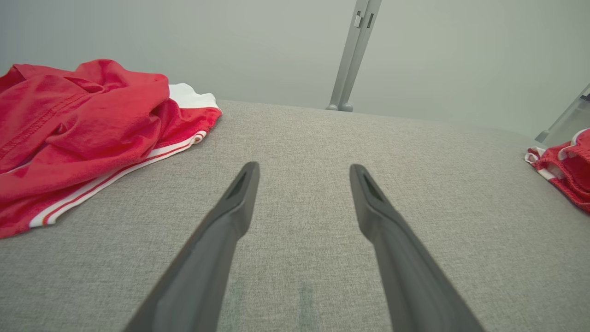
1. Find the distance between pixel 473,79 and the camera.
around 70.5 cm
2. Estimate how far pixel 324,104 lies from pixel 513,101 in the physical scene.
around 70.4 cm
3. Guess how far pixel 326,175 is from the lens.
around 24.3 cm
